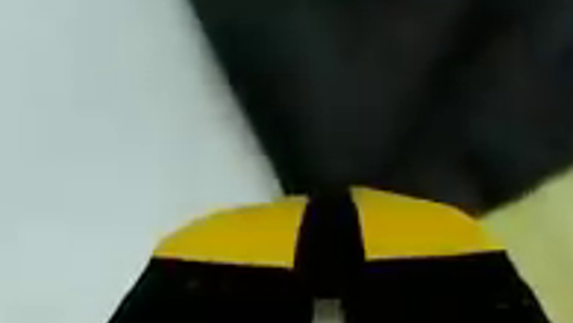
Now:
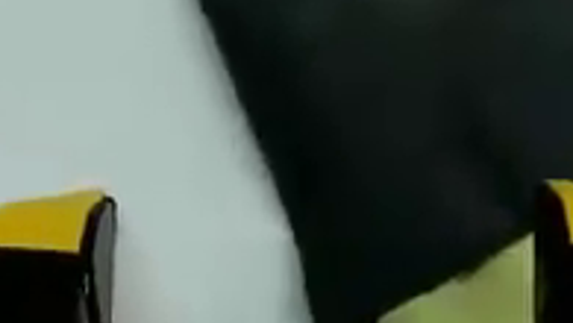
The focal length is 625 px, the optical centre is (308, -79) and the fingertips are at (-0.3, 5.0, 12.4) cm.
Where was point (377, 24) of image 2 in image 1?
[356, 15]
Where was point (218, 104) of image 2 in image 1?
[210, 91]
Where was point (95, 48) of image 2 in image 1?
[83, 35]
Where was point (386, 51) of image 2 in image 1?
[365, 39]
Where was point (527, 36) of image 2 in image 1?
[507, 28]
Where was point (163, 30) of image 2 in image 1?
[152, 26]
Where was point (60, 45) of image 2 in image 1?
[49, 31]
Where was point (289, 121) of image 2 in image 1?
[279, 107]
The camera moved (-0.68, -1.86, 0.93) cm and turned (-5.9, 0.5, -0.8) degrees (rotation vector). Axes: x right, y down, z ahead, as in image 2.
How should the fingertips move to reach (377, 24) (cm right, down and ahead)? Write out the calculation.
In image 1: (356, 15)
Lens distortion: small
Corrected for the turn = (356, 15) rotated by (5.9, -0.5, 0.8) degrees = (349, -49)
Parallax in y = -49 - 24 = -73 px
Pixels from centre = -49 - (-79) = 30 px
Depth = (focal length · move down - pixels from centre · move ahead) / parallax = (625 · (-1.86) - 30 · 0.93) / (-73) = (-1162.5 - 27.9) / (-73) = -1190.4 / (-73) = 16.3 cm
Right of the camera = (x - centre x) · depth / focal length = (377 - 308) · 16.3 / 625 = 1.8 cm
Down from the camera = (y - centre y) · depth / focal length = (24 - (-79)) · 16.3 / 625 = 2.7 cm
Offset = (right, down, depth) - fingertips = (1.8, 2.7, 16.3) - (-0.3, 5.0, 12.4) = (2.1, -2.3, 3.9) cm
Between the fingers? no
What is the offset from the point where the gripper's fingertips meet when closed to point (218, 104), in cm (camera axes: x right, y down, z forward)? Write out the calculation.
In image 1: (210, 91)
Lens distortion: small
Corrected for the turn = (210, 91) rotated by (5.9, -0.5, 0.8) degrees = (205, 22)
Parallax in y = 22 - 104 = -82 px
Pixels from centre = 22 - (-79) = 101 px
Depth = (focal length · move down - pixels from centre · move ahead) / parallax = (625 · (-1.86) - 101 · 0.93) / (-82) = (-1162.5 - 93.93) / (-82) = -1256.43 / (-82) = 15.3 cm
Right of the camera ≈ -2.2 cm
Down from the camera ≈ 4.6 cm
Offset = (right, down, depth) - fingertips = (-2.2, 4.6, 15.3) - (-0.3, 5.0, 12.4) = (-1.9, -0.4, 2.9) cm
Between the fingers? no
